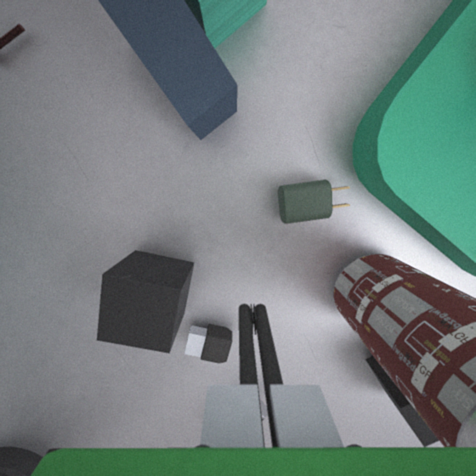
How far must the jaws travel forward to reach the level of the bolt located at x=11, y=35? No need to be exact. Around 6 centimetres forward.
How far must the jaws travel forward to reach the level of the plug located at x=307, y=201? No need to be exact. Around 4 centimetres forward.
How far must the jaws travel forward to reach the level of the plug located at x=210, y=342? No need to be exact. Around 4 centimetres forward.
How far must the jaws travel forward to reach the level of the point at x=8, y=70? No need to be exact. Around 6 centimetres forward.
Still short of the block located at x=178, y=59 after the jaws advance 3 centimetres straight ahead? no
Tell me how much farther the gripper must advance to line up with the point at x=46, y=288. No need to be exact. Estimated 6 centimetres.
